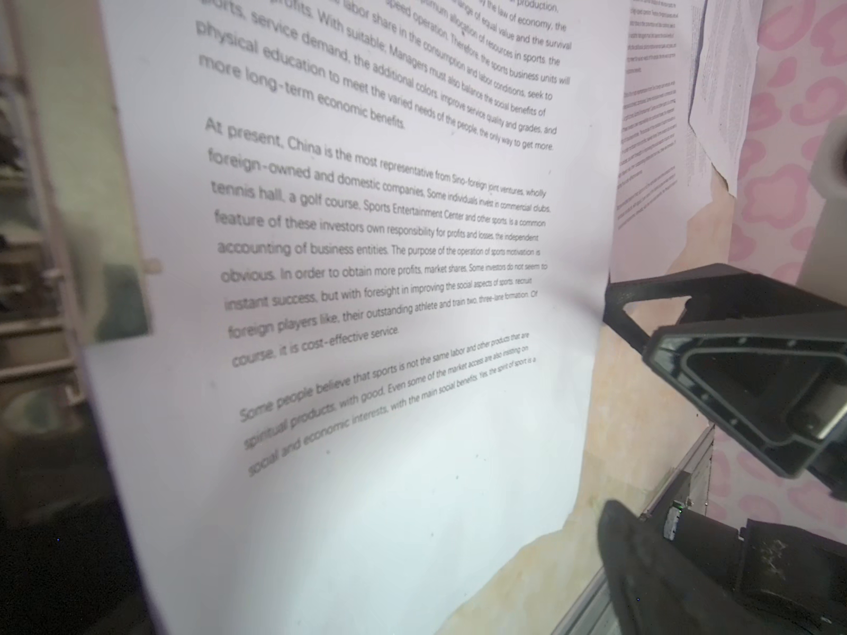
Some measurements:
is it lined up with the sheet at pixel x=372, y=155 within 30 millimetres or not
no
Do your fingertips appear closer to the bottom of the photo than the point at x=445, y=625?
no
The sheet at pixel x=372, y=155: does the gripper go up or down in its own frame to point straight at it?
up
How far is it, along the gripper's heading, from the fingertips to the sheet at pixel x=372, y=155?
5.8 centimetres
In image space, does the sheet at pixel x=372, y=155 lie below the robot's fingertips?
no
